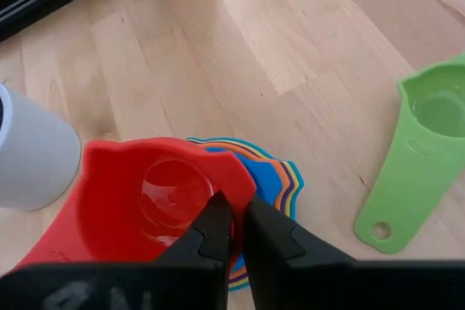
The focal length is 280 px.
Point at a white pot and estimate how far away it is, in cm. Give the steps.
Pixel: (21, 177)
Edges: (2, 206), (16, 93)
Span in pixels = sqrt((16 - 2)^2 + (206 - 93)^2) = 114 px
Actual span ≈ 8.9 cm
Distance = focal length * actual span / span in pixels = 280 * 8.9 / 114 = 21.9 cm
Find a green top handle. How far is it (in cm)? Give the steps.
Pixel: (442, 130)
Edges: (400, 250), (461, 55)
Span in pixels = sqrt((461 - 400)^2 + (250 - 55)^2) = 204 px
Actual span ≈ 12.8 cm
Distance = focal length * actual span / span in pixels = 280 * 12.8 / 204 = 17.6 cm
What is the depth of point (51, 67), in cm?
30.8
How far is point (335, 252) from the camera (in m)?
0.06
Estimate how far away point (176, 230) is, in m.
0.12
